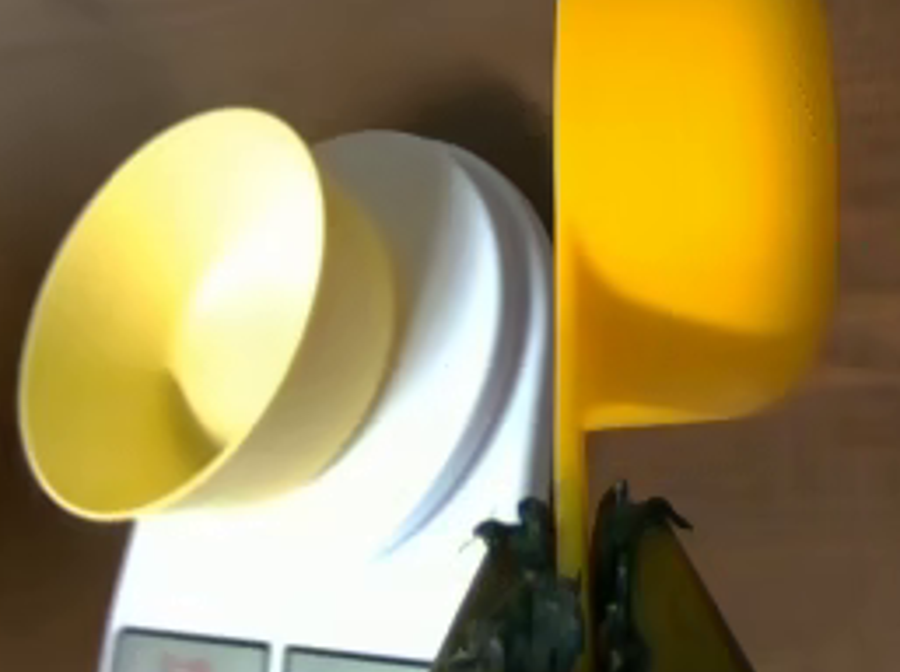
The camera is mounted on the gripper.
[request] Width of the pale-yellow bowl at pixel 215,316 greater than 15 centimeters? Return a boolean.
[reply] False
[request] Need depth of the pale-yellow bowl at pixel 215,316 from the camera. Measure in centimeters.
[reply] 36.2 centimeters.
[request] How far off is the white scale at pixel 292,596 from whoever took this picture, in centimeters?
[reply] 32.3 centimeters.
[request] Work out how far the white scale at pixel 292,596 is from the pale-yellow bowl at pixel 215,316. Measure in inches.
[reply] 3.6 inches.
